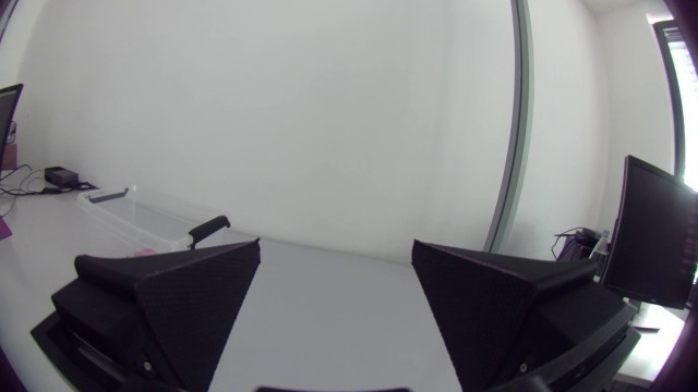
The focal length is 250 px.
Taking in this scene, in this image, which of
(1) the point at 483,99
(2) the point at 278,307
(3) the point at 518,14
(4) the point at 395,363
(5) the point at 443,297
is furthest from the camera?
(1) the point at 483,99

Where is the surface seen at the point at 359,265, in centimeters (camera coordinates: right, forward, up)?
(6.2, 72.8, -25.0)

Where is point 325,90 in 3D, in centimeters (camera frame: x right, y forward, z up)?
(-4.3, 74.5, 29.2)

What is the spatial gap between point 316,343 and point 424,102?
762mm

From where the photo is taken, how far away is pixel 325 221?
80.1 cm

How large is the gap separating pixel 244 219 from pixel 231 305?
76.2 cm

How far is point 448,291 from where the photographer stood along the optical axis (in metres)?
0.07

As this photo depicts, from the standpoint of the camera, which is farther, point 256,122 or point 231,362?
point 256,122

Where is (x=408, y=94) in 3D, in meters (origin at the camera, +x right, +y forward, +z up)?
(0.231, 0.768, 0.298)

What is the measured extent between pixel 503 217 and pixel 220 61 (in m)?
1.02

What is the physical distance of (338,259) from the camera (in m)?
0.74

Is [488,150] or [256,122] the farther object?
[488,150]

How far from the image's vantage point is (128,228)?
9.32 inches

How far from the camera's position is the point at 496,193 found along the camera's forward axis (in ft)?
2.77

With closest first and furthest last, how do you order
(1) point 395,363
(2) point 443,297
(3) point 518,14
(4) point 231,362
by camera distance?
(2) point 443,297 < (4) point 231,362 < (1) point 395,363 < (3) point 518,14

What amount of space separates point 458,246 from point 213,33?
1206 mm

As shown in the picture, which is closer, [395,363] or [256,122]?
[395,363]

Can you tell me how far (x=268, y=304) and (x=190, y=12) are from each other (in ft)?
3.33

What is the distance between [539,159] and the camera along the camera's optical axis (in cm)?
80.4

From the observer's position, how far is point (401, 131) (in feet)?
2.57

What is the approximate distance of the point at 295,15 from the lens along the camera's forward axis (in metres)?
0.69

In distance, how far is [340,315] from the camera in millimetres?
460

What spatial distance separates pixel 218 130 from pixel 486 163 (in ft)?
3.17
